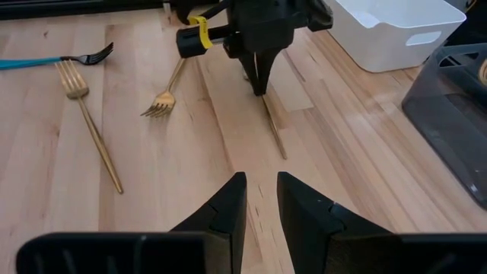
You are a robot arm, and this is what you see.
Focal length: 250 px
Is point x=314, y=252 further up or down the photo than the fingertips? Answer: down
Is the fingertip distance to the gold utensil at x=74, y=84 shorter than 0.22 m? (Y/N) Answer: N
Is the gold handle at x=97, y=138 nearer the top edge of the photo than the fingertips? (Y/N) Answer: Y
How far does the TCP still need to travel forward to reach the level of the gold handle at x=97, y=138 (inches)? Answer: approx. 6.6 in
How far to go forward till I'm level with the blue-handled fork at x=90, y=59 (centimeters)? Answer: approx. 28.2 cm
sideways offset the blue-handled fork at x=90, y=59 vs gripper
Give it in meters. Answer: left 0.235 m
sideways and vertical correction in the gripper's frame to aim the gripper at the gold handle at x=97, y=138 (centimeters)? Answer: left 17.7 cm and down 4.3 cm
